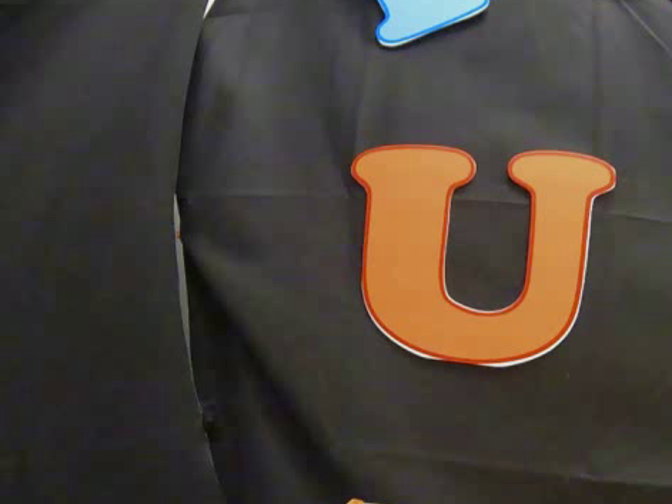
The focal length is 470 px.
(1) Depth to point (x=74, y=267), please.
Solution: 525 mm.
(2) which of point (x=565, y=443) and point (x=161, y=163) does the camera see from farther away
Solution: Point (x=161, y=163).
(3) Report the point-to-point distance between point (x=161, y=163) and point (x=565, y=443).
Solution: 680 mm.
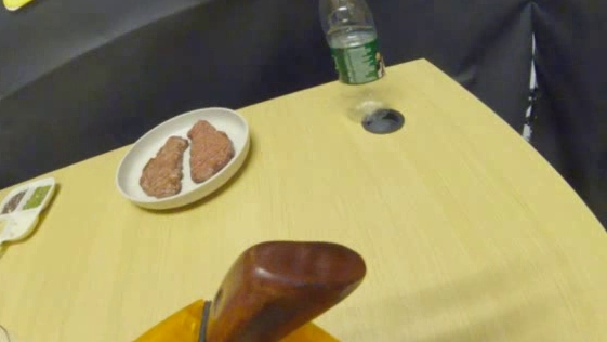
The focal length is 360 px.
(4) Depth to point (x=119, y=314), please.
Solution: 283 mm.
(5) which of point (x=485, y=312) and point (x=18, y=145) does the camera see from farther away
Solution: Point (x=18, y=145).
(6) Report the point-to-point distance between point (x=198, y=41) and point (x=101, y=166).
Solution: 306 mm.
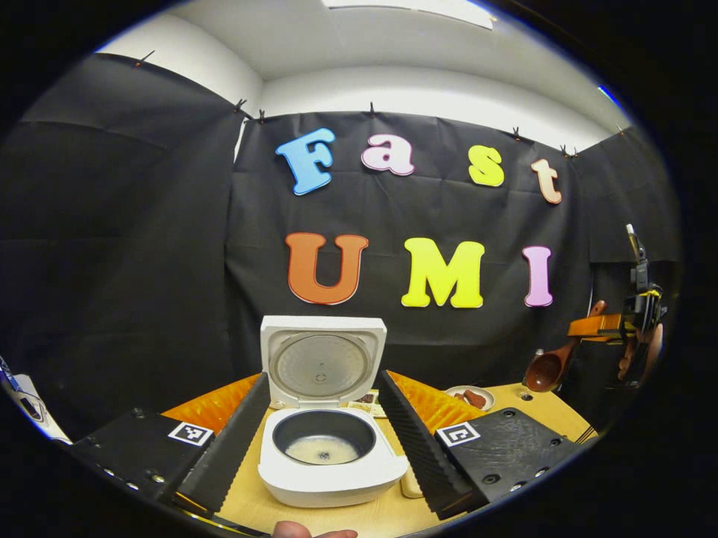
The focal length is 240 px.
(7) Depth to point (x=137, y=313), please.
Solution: 479 mm.
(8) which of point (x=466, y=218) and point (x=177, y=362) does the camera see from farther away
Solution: Point (x=466, y=218).
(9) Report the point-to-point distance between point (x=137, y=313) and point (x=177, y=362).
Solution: 255 mm.
